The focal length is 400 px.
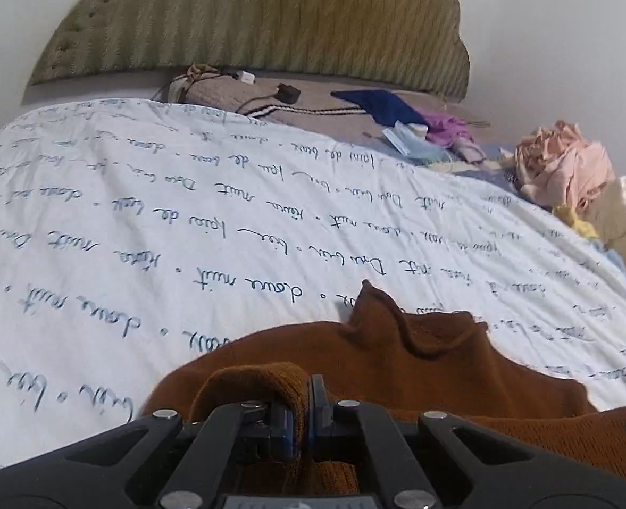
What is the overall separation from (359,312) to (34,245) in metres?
0.277

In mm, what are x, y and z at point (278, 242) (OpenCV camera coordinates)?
(-34, -12, 391)

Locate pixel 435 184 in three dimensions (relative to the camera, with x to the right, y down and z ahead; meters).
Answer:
(0.189, -0.110, 0.594)

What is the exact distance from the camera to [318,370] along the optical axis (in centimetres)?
26.7

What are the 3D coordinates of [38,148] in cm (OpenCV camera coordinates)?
(-33.3, -13.9, 39.4)

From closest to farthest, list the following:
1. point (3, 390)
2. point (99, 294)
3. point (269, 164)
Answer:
point (3, 390) → point (99, 294) → point (269, 164)

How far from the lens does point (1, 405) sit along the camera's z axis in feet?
0.558

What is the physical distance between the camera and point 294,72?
1.269 metres

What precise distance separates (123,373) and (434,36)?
1.920 meters

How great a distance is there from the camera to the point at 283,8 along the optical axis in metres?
1.071

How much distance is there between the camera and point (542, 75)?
181.7cm

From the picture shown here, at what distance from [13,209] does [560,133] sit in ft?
4.486

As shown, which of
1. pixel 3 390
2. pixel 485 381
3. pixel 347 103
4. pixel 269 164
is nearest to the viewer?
pixel 3 390

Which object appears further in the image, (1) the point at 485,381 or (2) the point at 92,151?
(2) the point at 92,151

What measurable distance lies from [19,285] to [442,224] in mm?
488

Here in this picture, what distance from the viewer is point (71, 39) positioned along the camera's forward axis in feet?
2.382

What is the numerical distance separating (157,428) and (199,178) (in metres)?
0.377

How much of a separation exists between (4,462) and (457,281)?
1.497ft

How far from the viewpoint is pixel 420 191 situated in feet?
1.798

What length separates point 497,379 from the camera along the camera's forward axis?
12.40 inches

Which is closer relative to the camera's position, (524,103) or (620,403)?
(620,403)

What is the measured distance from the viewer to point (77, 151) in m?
0.394

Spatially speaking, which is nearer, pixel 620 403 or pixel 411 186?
pixel 620 403
